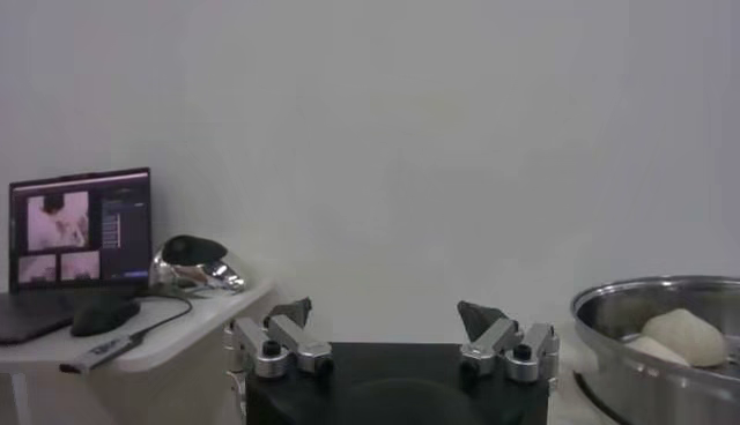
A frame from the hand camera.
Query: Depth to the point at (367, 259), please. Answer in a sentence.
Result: The camera is 74.6 cm from the point at (367, 259).
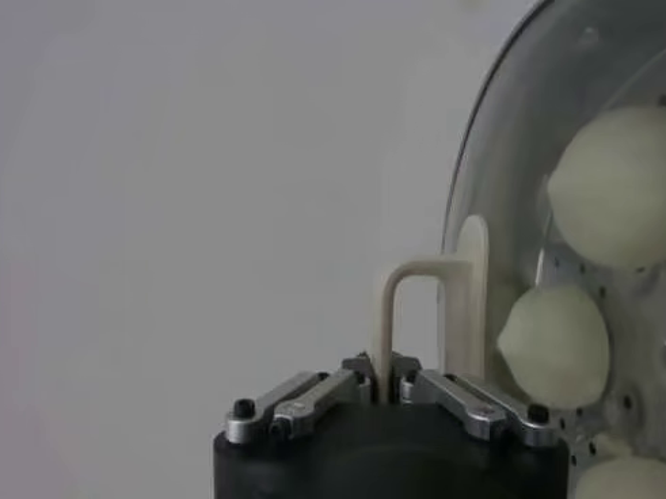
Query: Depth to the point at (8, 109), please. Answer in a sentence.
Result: The camera is 49.1 cm from the point at (8, 109).
